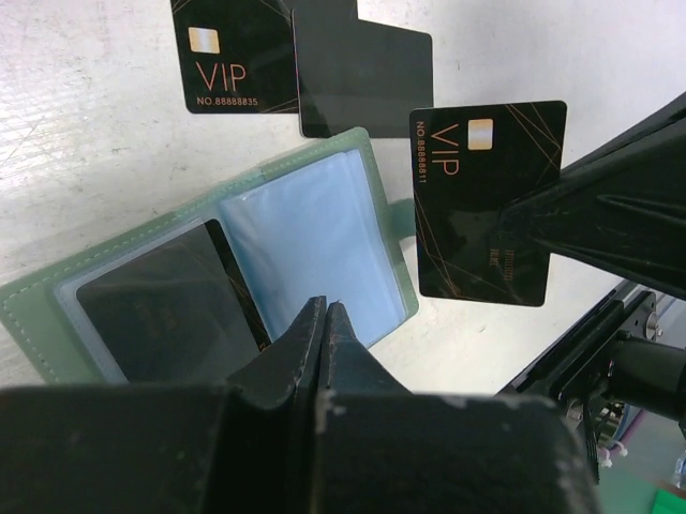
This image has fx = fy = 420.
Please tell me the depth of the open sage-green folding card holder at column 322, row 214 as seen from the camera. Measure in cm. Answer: 18.6 centimetres
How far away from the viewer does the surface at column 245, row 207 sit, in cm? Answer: 16.5 centimetres
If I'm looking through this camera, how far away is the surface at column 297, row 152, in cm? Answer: 18.5 centimetres
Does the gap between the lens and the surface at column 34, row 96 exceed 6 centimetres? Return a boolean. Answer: true
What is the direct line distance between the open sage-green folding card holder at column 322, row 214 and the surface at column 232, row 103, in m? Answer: 0.058 metres
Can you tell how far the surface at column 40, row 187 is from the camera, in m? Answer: 0.134 metres
